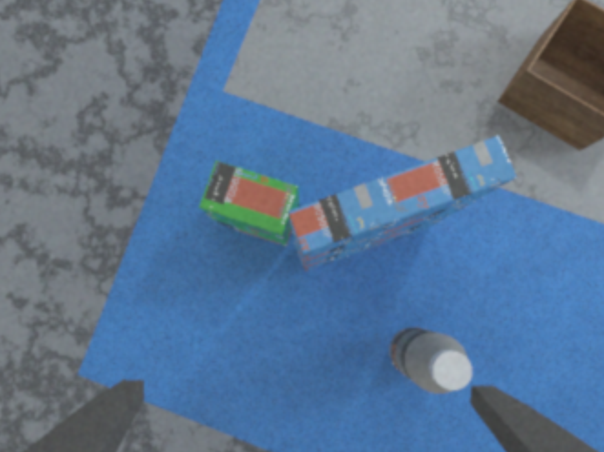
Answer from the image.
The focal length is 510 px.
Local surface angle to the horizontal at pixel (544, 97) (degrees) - 90 deg
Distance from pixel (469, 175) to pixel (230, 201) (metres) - 0.214 m
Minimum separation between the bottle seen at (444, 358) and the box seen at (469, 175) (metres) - 0.094 m
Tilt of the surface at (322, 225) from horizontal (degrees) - 0 deg
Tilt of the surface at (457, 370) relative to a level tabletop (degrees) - 0 deg
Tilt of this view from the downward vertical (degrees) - 8 deg
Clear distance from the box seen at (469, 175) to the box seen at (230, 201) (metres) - 0.009 m
